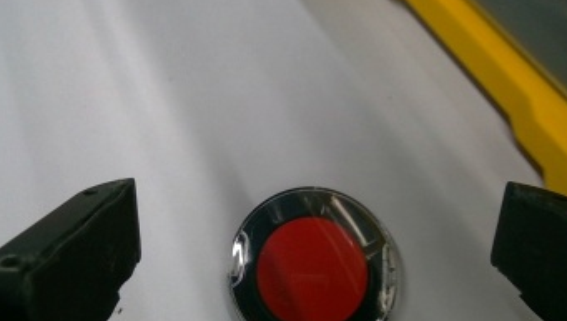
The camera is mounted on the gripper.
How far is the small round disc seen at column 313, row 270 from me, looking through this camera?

Maybe 13.4 cm.

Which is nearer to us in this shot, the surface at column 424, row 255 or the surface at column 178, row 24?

the surface at column 424, row 255

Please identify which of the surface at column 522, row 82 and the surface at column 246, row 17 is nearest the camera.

The surface at column 522, row 82 is the nearer one.

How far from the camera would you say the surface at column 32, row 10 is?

About 19.7 cm.

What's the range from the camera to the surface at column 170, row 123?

Somewhere near 16.7 cm.

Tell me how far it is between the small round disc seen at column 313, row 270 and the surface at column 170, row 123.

Roughly 9.2 cm.

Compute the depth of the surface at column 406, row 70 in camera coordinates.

About 17.6 cm.

